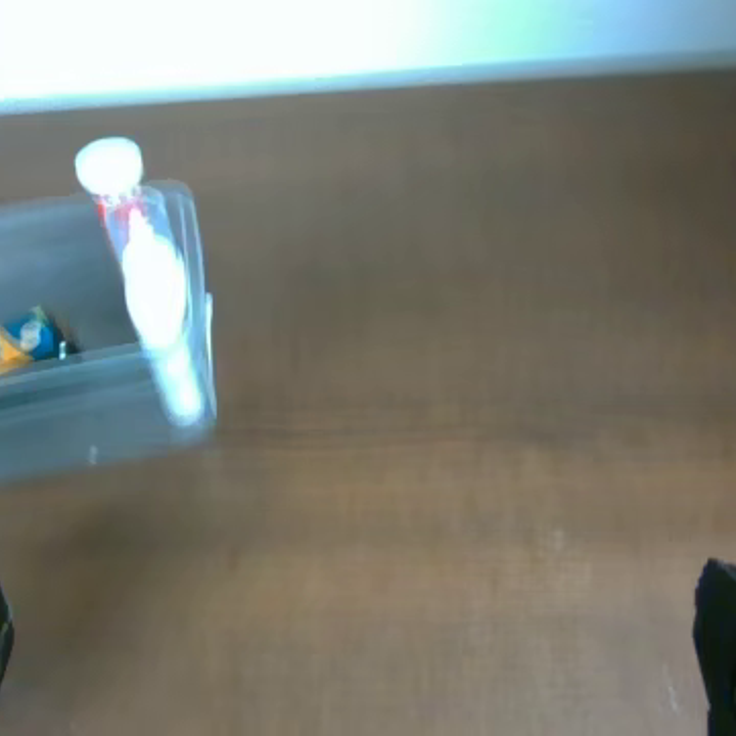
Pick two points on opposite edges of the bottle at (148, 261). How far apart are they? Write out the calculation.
Actual span ≈ 15.8 cm
Opposite edges: (103, 140), (204, 408)
Apparent span = √((204 − 103)² + (408 − 140)²) = 286 px
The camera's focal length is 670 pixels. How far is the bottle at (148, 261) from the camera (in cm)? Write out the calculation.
Distance from the camera = focal length × actual span / apparent span = 670 × 15.8 / 286 = 37.0 cm
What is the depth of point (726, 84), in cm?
61.2
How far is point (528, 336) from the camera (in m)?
0.44
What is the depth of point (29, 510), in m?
0.39
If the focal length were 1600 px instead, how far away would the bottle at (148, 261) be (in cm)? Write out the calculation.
Distance from the camera = focal length × actual span / apparent span = 1600 × 15.8 / 286 = 88.4 cm
